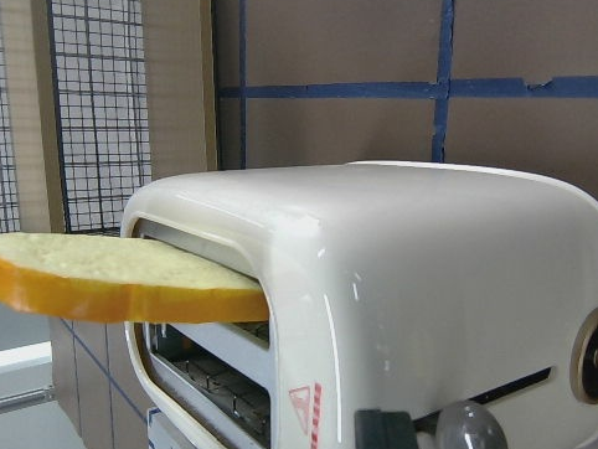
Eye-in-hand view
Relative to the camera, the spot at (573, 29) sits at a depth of 26.0 centimeters.
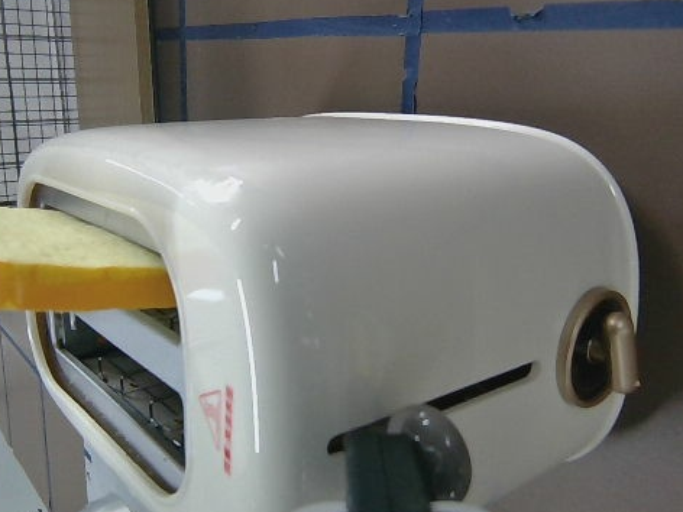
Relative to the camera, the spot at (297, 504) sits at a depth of 16.3 centimeters.
